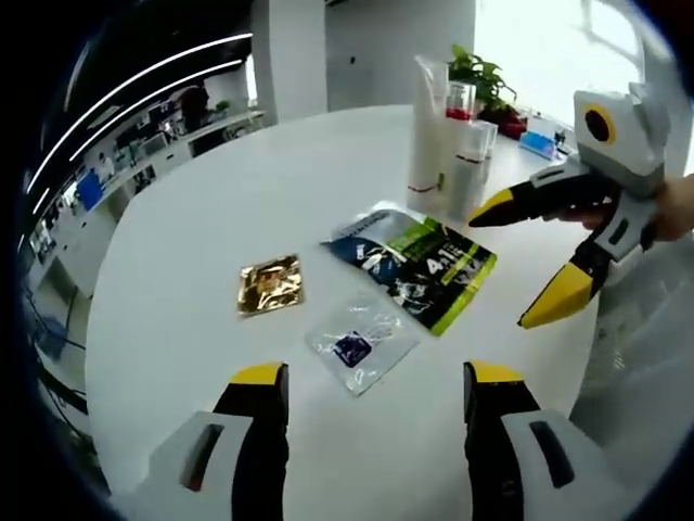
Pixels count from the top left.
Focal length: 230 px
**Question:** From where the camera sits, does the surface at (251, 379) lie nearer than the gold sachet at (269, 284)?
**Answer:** yes

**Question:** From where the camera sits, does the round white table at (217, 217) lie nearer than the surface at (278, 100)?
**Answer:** yes

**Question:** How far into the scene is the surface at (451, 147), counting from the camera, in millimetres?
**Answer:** 223 millimetres

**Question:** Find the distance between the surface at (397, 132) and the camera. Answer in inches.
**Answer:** 22.6 inches

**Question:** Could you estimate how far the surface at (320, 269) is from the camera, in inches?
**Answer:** 8.4 inches

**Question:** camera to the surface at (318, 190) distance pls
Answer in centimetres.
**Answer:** 32.5 centimetres

